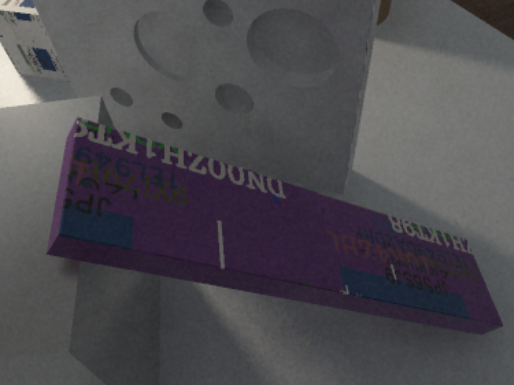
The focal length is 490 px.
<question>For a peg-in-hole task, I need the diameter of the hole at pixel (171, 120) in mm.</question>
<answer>16mm.</answer>
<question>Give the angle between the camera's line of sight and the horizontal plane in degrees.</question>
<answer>56 deg.</answer>
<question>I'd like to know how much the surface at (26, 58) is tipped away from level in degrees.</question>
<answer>90 deg.</answer>
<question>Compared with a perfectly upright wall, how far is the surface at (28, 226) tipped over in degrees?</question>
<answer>90 deg.</answer>
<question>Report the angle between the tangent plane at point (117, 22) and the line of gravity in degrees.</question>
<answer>0 deg.</answer>
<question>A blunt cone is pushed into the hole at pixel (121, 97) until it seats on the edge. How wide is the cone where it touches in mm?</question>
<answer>18mm.</answer>
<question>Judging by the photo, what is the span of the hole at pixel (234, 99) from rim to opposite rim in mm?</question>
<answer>25mm.</answer>
